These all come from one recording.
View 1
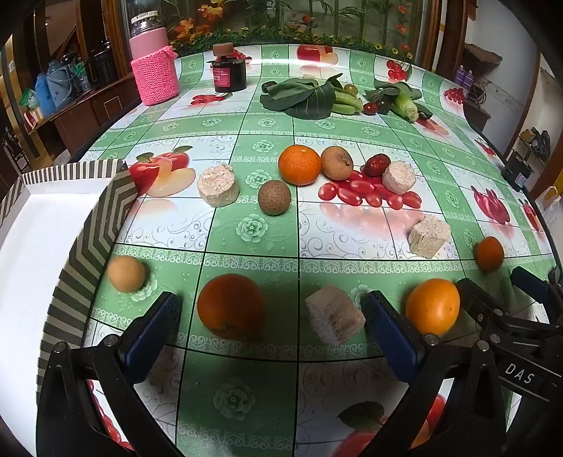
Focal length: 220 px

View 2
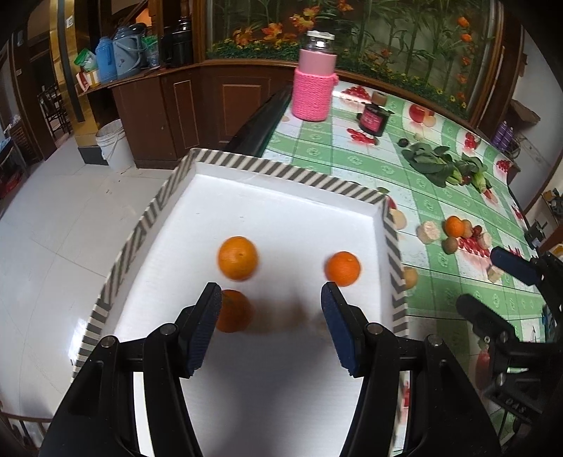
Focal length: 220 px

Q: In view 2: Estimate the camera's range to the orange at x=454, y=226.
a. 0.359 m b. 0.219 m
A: b
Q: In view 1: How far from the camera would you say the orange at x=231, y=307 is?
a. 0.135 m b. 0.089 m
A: b
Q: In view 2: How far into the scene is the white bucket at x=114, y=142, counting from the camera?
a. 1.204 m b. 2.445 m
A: a
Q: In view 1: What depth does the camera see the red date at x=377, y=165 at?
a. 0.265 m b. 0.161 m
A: b
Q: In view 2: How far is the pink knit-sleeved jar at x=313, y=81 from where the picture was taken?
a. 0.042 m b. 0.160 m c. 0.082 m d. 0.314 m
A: d
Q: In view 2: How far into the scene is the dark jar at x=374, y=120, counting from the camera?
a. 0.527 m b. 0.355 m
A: b
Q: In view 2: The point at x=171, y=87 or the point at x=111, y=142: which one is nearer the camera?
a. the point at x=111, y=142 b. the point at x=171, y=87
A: b
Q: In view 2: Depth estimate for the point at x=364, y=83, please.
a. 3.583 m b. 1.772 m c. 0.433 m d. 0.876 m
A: d
